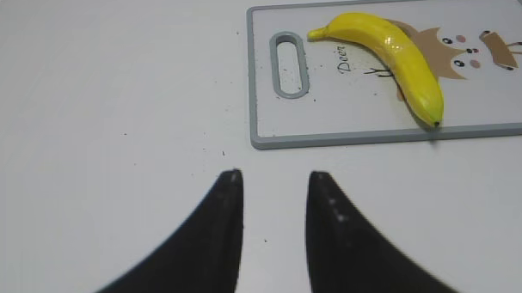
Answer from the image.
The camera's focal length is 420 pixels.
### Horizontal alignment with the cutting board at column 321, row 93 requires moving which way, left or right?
right

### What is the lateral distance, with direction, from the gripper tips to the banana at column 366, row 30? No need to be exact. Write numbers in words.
right eleven centimetres

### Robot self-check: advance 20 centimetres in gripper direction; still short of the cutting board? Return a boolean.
true

